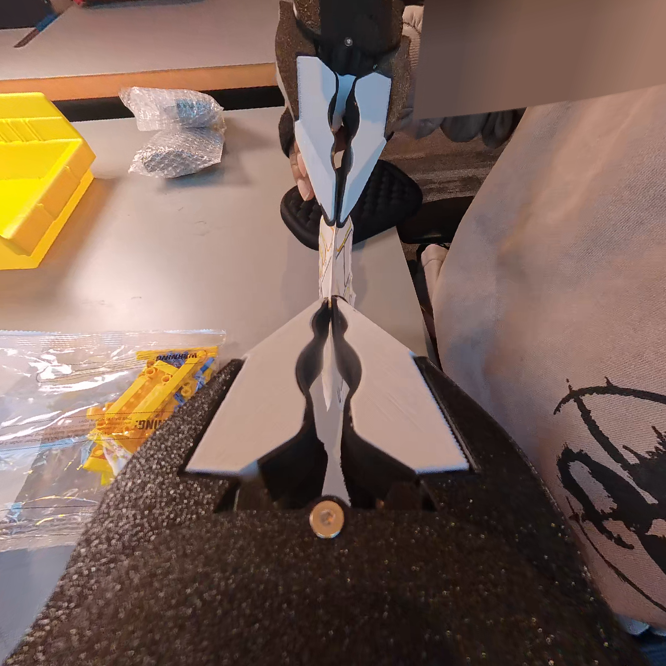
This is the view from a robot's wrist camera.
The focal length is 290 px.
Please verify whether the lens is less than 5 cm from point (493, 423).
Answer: No
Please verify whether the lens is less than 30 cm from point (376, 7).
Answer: Yes
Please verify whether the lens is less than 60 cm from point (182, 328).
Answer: Yes
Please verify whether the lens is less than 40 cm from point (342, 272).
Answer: Yes
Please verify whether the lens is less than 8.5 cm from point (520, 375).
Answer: No
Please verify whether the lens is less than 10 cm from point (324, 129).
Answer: No
